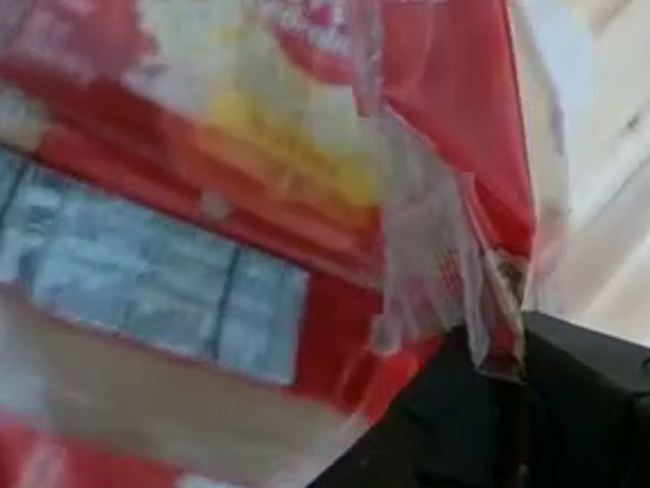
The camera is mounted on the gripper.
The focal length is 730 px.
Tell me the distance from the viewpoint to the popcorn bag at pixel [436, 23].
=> From the viewpoint of this photo, the popcorn bag at pixel [436, 23] is 0.101 m away.
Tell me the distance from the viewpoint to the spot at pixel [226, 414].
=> From the viewpoint of this photo, the spot at pixel [226, 414] is 0.263 m away.
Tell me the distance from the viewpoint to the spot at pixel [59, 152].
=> From the viewpoint of this photo, the spot at pixel [59, 152] is 0.247 m away.
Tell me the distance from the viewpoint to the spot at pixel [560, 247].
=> From the viewpoint of this photo, the spot at pixel [560, 247] is 0.382 m away.
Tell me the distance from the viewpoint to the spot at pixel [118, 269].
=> From the viewpoint of this photo, the spot at pixel [118, 269] is 0.251 m away.
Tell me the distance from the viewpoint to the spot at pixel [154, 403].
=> From the viewpoint of this photo, the spot at pixel [154, 403] is 0.254 m away.
